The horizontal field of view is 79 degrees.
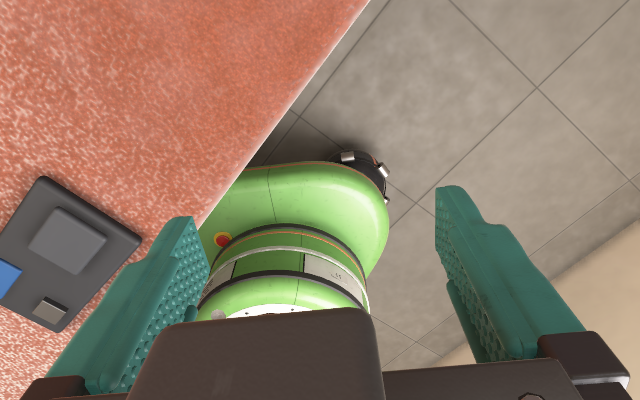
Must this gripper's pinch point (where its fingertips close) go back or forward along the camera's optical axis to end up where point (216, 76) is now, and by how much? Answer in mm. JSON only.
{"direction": "forward", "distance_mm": 137}

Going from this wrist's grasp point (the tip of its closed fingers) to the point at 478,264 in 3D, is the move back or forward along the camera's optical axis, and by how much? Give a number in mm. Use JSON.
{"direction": "back", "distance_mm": 51}

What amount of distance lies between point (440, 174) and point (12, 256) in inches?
40.68

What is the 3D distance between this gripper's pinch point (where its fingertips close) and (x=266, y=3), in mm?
190

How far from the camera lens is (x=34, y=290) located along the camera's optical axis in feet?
1.271

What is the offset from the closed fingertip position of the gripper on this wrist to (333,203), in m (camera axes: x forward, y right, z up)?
(0.751, 0.033, 0.004)

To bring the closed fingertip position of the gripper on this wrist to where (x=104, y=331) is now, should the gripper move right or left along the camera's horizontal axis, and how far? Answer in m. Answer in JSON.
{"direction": "left", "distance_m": 0.055}

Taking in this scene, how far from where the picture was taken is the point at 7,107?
30.7 cm

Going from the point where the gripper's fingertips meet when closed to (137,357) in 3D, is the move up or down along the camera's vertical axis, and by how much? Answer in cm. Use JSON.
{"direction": "down", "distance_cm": 3.0}

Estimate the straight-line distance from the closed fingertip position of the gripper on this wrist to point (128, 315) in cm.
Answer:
7.4

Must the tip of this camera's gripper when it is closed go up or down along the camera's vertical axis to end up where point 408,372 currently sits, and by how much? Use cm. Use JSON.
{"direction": "down", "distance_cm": 1.8}

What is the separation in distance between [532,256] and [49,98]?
1.399m

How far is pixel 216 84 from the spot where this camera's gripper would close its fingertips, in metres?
0.190

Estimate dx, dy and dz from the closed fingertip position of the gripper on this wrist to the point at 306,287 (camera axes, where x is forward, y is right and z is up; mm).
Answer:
(582, -24, -154)

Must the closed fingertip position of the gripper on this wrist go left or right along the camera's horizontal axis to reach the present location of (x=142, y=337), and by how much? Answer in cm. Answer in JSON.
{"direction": "left", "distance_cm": 4.8}

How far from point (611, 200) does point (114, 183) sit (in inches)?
54.53

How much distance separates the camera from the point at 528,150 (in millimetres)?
1122

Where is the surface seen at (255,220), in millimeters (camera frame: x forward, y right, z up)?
(932, -154, -49)

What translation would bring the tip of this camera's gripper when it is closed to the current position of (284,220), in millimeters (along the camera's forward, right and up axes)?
(775, -83, -37)

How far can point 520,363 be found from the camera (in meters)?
0.067
